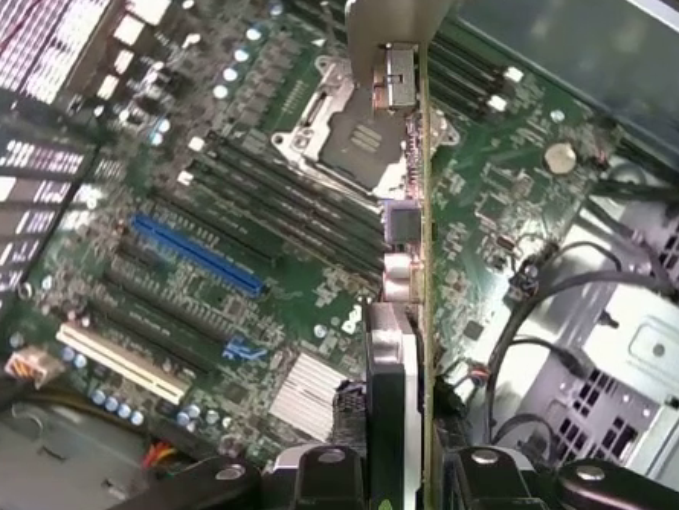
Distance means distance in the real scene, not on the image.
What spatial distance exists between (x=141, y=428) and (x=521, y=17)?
336 mm

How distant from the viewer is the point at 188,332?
38.6 centimetres

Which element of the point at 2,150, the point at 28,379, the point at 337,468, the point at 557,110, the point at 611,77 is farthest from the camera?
the point at 557,110

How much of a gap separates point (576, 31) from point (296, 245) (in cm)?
18.9

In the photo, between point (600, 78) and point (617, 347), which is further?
point (600, 78)

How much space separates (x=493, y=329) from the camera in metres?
0.39

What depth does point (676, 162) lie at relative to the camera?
0.38 meters

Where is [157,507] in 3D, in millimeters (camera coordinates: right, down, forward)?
(-27, 37, 91)

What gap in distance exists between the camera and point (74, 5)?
0.31 m

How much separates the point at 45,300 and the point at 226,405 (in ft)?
0.44

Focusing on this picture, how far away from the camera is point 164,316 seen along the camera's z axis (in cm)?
38.4

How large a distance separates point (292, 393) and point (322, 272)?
78 mm

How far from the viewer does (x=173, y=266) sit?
38.6cm

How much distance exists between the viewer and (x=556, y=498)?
100 millimetres

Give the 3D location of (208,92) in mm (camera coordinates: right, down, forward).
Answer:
(-82, -102, 377)

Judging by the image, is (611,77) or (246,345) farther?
(246,345)

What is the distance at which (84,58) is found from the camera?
1.137ft

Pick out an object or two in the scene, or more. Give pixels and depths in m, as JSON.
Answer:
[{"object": "gpu", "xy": [402, 298], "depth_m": 0.151}, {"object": "motherboard", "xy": [490, 185], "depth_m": 0.379}, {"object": "metal drive cage", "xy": [675, 361], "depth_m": 0.304}]
